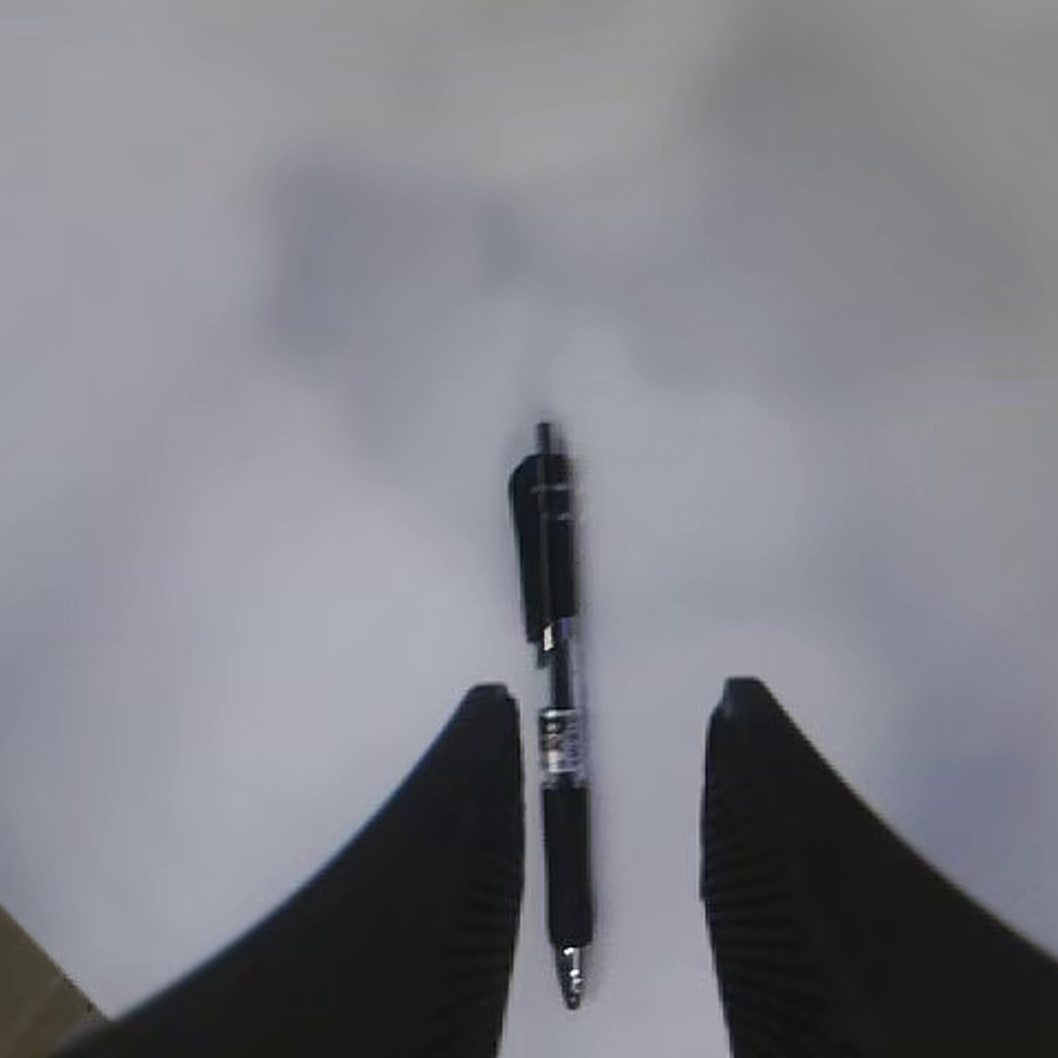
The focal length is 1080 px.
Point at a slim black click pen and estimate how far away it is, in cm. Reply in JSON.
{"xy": [549, 730], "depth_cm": 27.2}
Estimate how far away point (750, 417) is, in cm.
27.8
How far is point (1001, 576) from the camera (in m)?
0.26
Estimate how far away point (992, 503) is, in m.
0.26
